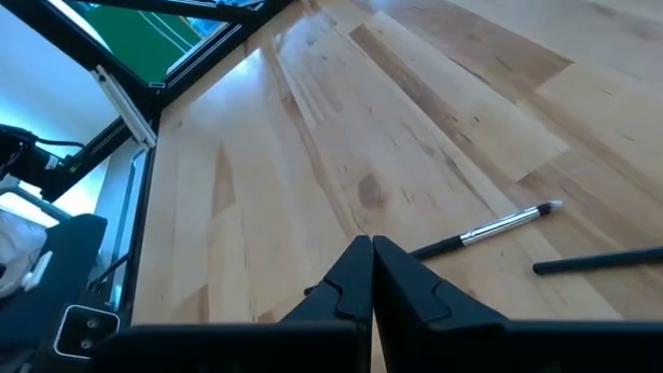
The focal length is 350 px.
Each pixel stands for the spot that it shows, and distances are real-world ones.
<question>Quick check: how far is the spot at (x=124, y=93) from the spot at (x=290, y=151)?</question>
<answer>38.0 centimetres</answer>
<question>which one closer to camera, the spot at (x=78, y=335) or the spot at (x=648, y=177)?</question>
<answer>the spot at (x=648, y=177)</answer>
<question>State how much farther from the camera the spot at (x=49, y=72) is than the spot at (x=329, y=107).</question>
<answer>249.0 centimetres</answer>
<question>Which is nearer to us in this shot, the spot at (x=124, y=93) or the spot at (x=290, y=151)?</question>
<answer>the spot at (x=290, y=151)</answer>
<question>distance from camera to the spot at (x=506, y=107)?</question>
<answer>22.2 centimetres</answer>
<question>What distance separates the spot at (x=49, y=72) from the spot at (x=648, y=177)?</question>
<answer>369.3 centimetres</answer>
